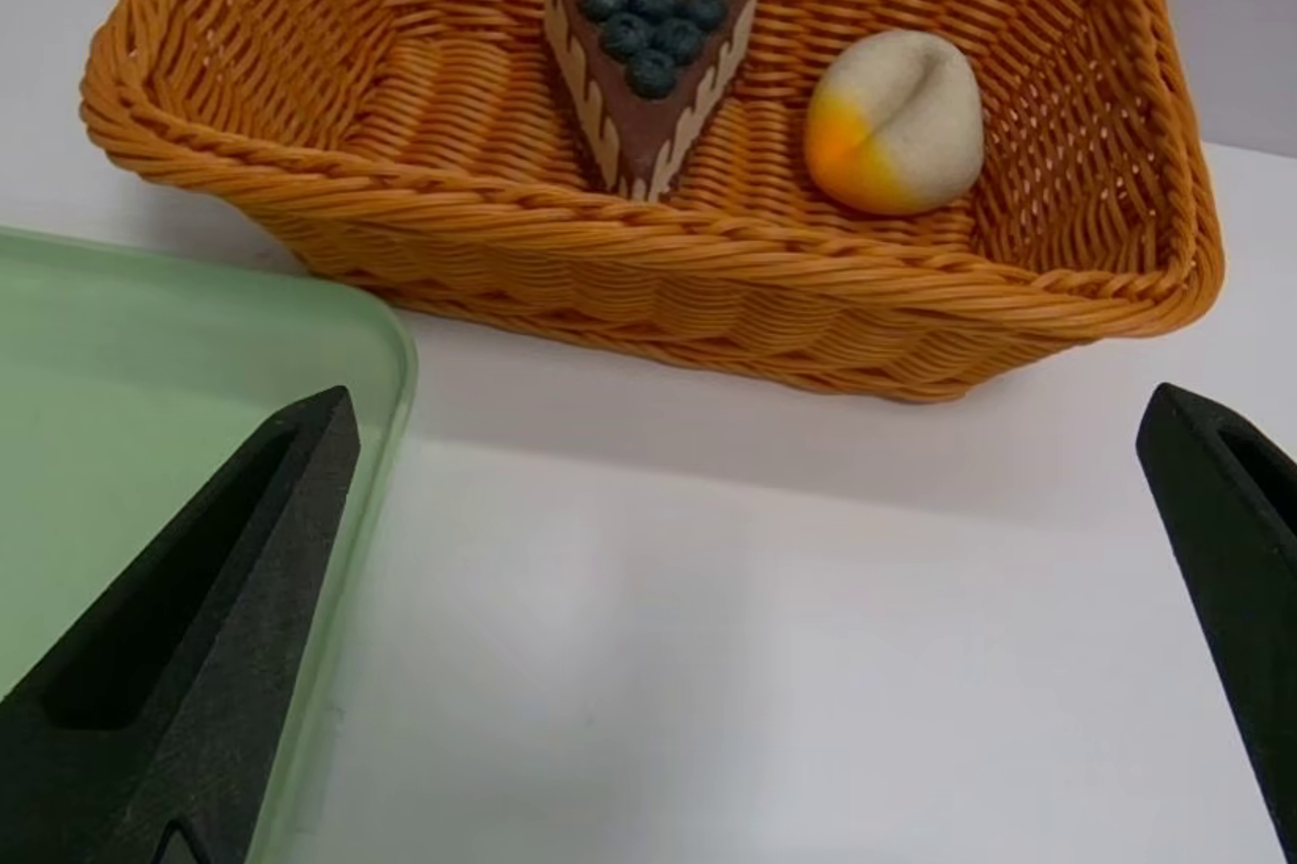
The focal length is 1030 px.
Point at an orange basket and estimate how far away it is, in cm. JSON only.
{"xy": [315, 84], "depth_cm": 34.3}
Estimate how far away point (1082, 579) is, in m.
0.310
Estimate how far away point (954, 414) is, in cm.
33.9
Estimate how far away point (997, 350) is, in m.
0.293
